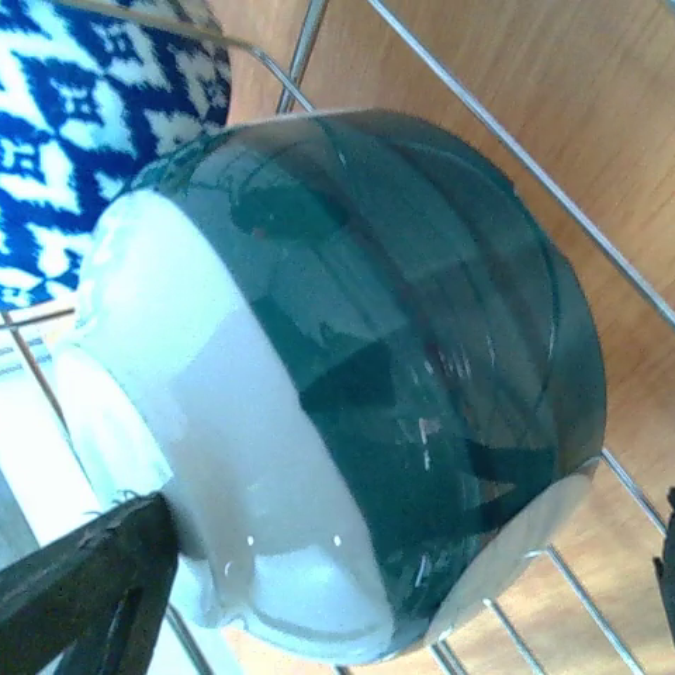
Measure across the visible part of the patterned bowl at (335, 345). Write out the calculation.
Actual size ≈ 8.5 cm
Edge pixels: (173, 155), (489, 597)
Size in the image = √((489 - 173)² + (597 - 155)²) = 543 px
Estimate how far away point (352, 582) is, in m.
0.072
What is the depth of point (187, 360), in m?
0.072
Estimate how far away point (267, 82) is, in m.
0.171
